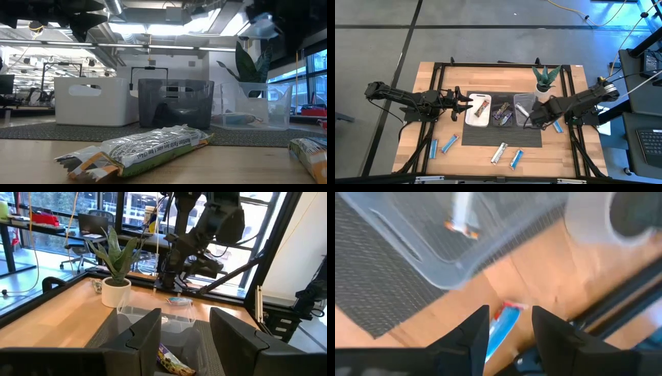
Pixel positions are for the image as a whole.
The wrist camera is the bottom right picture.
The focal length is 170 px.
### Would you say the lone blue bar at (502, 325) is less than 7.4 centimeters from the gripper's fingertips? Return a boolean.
false

